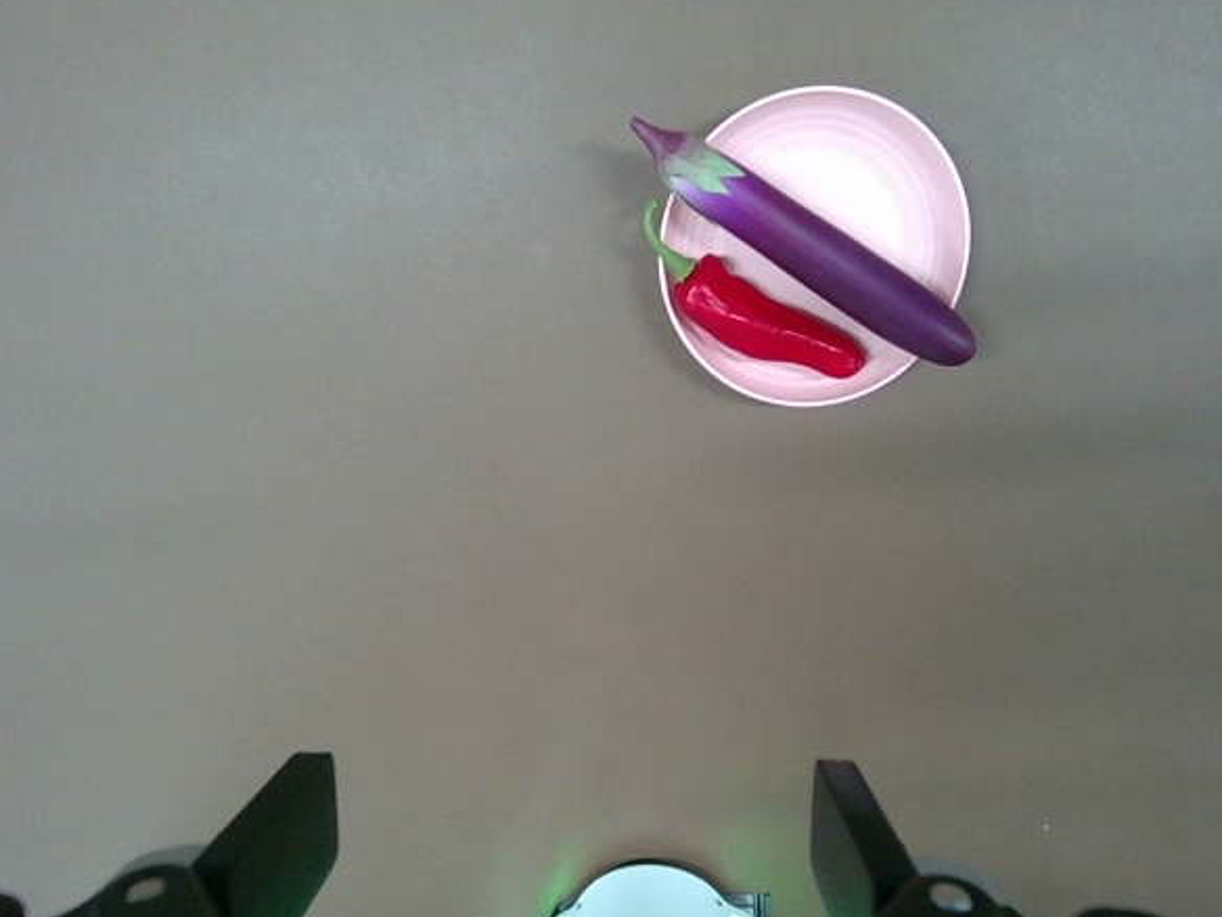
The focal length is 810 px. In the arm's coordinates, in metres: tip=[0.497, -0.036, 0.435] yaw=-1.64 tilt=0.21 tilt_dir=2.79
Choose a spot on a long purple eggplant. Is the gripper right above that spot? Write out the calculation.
Long purple eggplant: at (873, 292)
Going straight down, the gripper lands at: (646, 409)
Offset right in the picture ≈ 0.142 m
Offset up in the picture ≈ 0.083 m
Picture right, in the arm's axes = (cos(yaw), sin(yaw)) = (cos(-1.64), sin(-1.64)) = (-0.069, -0.998)
Picture up, in the arm's axes = (-sin(yaw), cos(yaw)) = (0.998, -0.069)
Move = offset right * picture right + offset up * picture up = 0.142 * (-0.069, -0.998) + 0.083 * (0.998, -0.069) = (0.073, -0.147) m
Goal = tip + move = (0.497, -0.036) + (0.073, -0.147) = (0.570, -0.183) m
Distance to move = sqrt(0.073^2 + (-0.147)^2) = 0.164 m
Lined up (within 0.02 m)? 0.164 >= 0.02, so no
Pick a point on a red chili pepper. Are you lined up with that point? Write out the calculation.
Red chili pepper: at (756, 325)
Going straight down, the gripper lands at: (646, 409)
Offset right in the picture ≈ 0.074 m
Offset up in the picture ≈ 0.062 m
Picture right, in the arm's axes = (cos(yaw), sin(yaw)) = (cos(-1.64), sin(-1.64)) = (-0.069, -0.998)
Picture up, in the arm's axes = (-sin(yaw), cos(yaw)) = (0.998, -0.069)
Move = offset right * picture right + offset up * picture up = 0.074 * (-0.069, -0.998) + 0.062 * (0.998, -0.069) = (0.057, -0.078) m
Goal = tip + move = (0.497, -0.036) + (0.057, -0.078) = (0.554, -0.114) m
Distance to move = sqrt(0.057^2 + (-0.078)^2) = 0.097 m
Lined up (within 0.02 m)? 0.097 >= 0.02, so no
